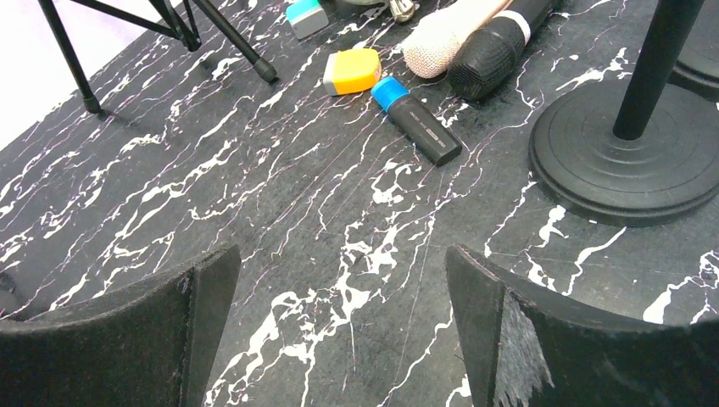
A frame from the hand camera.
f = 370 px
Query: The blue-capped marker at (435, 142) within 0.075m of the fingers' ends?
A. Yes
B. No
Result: B
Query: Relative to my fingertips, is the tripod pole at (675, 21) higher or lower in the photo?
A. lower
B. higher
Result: B
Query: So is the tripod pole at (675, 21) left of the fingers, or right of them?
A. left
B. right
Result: B
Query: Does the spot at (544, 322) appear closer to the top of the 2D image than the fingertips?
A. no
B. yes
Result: A
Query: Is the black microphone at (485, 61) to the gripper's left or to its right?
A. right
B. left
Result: A
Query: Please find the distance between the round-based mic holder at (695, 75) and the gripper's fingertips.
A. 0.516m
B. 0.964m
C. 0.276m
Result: C
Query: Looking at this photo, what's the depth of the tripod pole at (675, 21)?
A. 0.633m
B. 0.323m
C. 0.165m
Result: C
